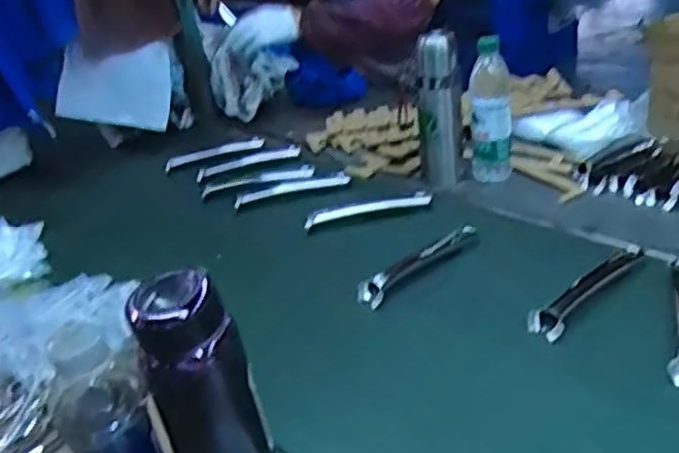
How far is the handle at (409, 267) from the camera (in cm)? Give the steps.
Endpoints: (358, 303), (469, 225)
True size ≈ 17.7 cm
Size in the image = √((469 - 358)² + (303 - 225)²) = 136 px
Focal length ≈ 690 px
Depth = focal length × true size / size in the image = 690 × 17.7 / 136 = 89.8 cm
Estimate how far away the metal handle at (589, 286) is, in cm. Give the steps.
Endpoints: (545, 339), (638, 249)
True size ≈ 15.2 cm
Size in the image = √((638 - 545)² + (339 - 249)²) = 129 px
Depth = focal length × true size / size in the image = 690 × 15.2 / 129 = 81.3 cm
